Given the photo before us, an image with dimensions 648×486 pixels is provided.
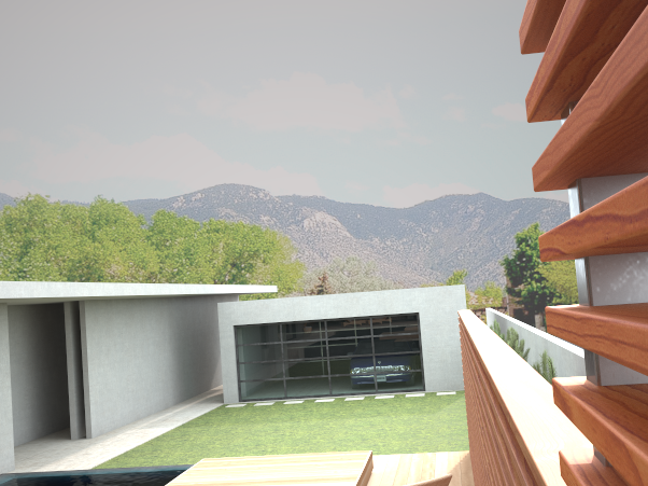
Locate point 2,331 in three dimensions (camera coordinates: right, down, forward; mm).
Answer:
(-5697, 1565, 16771)

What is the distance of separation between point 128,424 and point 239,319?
474cm

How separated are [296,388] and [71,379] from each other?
735 centimetres

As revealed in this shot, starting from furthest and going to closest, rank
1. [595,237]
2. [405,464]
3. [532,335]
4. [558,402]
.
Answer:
[532,335]
[405,464]
[558,402]
[595,237]

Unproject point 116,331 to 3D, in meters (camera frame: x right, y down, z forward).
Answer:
(-4.93, 2.10, 22.58)

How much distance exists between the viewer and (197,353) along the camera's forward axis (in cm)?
2965

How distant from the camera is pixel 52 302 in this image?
20.4 metres

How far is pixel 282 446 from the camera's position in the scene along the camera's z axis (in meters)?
17.5

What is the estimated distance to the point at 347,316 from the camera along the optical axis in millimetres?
25947

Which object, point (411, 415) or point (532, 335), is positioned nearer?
point (532, 335)

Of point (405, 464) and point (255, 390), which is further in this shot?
point (255, 390)

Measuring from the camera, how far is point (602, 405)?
877 millimetres

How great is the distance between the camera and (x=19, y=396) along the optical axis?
2051cm

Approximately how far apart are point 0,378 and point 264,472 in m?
8.21

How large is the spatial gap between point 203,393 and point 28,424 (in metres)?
9.24

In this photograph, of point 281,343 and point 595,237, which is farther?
point 281,343

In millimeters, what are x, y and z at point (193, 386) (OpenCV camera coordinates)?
(-3971, 4337, 28860)

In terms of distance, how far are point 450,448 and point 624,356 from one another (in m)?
15.7

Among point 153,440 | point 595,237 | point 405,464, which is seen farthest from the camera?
point 153,440

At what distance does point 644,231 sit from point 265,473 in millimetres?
9774

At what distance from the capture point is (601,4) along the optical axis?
0.69 metres

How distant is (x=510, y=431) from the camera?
8.01 ft

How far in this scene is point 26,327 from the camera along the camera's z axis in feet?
69.1
